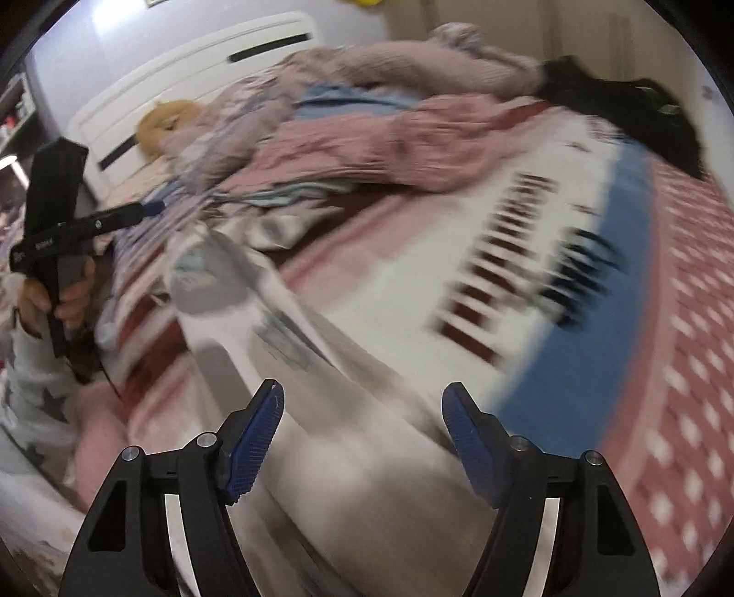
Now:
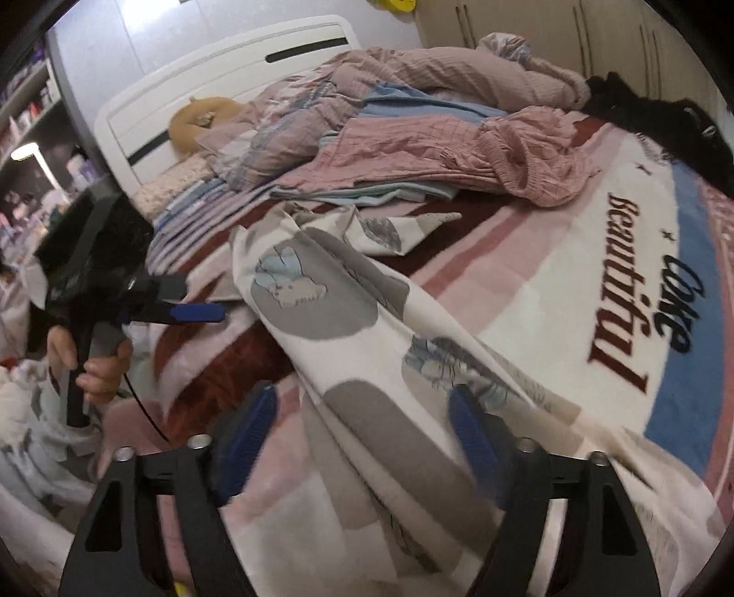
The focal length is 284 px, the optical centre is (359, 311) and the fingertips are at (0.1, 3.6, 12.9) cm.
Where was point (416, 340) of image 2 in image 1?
[268, 315]
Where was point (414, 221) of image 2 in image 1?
[294, 218]
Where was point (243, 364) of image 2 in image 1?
[169, 342]
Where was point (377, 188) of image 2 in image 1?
[286, 189]
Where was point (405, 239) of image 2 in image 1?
[286, 234]
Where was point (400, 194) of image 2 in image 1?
[304, 192]
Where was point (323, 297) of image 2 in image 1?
[214, 285]
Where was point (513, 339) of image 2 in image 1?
[354, 313]
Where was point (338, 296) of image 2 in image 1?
[223, 283]
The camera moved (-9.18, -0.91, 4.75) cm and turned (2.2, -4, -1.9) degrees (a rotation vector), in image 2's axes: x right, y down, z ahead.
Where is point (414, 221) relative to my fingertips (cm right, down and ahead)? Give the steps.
In image 1: (294, 218)
Lens distortion: too large to triangulate
Depth ~ 23.4 cm
Right of the camera ~ 4.8 cm
Down from the camera ~ -7.9 cm
Offset = (right, down, depth) - fingertips = (4.8, -7.9, 23.4) - (0.1, 3.6, 12.9) = (4.7, -11.5, 10.5) cm
Would the fingertips close on that exact spot? no
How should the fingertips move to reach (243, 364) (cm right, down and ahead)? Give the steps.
In image 1: (169, 342)
Lens distortion: too large to triangulate
Depth ~ 22.0 cm
Right of the camera ~ -9.7 cm
Down from the camera ~ 4.4 cm
Offset = (right, down, depth) - fingertips = (-9.7, 4.4, 22.0) - (0.1, 3.6, 12.9) = (-9.8, 0.8, 9.1) cm
Would the fingertips close on that exact spot? no
